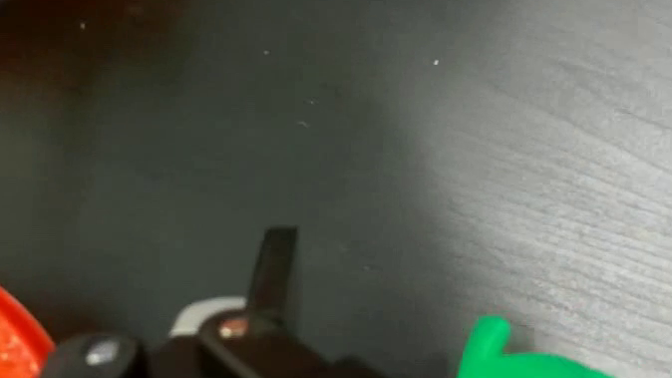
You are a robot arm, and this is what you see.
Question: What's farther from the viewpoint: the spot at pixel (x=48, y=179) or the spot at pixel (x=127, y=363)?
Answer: spot at pixel (x=48, y=179)

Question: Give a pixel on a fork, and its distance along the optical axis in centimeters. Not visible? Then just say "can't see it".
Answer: can't see it

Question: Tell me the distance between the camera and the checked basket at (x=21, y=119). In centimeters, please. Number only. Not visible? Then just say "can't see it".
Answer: can't see it

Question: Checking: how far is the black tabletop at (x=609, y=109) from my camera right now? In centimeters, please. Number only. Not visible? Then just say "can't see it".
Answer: 27.2

